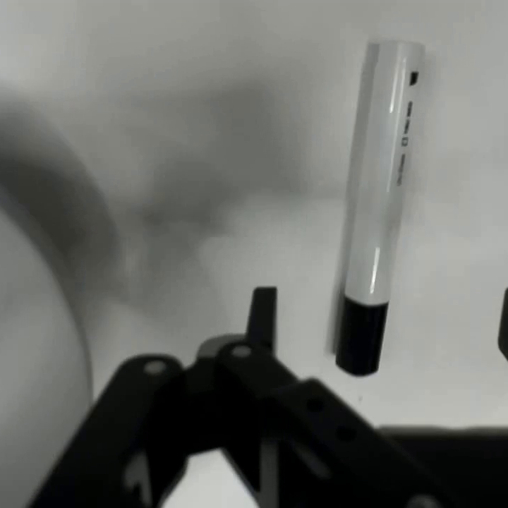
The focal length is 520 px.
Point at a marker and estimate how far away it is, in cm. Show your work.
Location: (382, 157)
Edge pixels: (350, 373), (397, 41)
Apparent size = sqrt((397 - 350)**2 + (373 - 41)**2) = 335 px
Physical size ~ 14.2 cm
Distance = focal length * physical size / apparent size = 520 * 14.2 / 335 = 22.0 cm
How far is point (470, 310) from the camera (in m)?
0.253
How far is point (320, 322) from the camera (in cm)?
23.9
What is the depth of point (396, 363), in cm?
25.5
